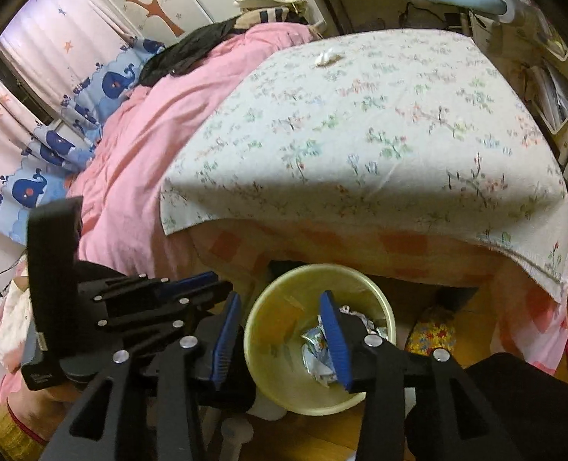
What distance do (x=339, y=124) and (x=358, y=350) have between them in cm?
21.1

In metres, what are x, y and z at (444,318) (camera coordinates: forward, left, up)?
(0.372, -0.335, -0.177)

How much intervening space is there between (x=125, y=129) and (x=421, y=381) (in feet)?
3.834

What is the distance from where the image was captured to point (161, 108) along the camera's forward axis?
0.407 m

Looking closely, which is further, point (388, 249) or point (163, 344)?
point (388, 249)

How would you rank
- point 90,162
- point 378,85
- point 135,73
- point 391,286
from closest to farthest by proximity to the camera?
1. point 378,85
2. point 391,286
3. point 90,162
4. point 135,73

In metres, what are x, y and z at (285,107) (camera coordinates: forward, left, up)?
(0.288, -0.002, 0.170)

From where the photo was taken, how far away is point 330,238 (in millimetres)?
315

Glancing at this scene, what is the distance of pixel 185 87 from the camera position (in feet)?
1.463

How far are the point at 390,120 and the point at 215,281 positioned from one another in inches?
8.71

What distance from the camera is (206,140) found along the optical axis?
1.086ft

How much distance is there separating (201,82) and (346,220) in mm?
491

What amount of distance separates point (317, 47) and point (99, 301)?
607 millimetres

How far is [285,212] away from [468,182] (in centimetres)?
19.1

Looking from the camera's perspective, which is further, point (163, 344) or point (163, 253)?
point (163, 253)

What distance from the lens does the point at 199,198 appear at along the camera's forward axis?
0.321 meters

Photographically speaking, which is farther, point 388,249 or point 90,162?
point 90,162

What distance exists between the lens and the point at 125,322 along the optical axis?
4.32 inches

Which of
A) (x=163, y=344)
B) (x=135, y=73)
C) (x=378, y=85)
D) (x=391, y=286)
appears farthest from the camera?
(x=135, y=73)

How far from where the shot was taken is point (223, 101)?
16.84 inches

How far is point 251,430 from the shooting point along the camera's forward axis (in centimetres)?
42.1

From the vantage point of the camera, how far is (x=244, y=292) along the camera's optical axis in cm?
53.7

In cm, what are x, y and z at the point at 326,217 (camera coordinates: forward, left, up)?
(24.2, -4.5, 1.4)
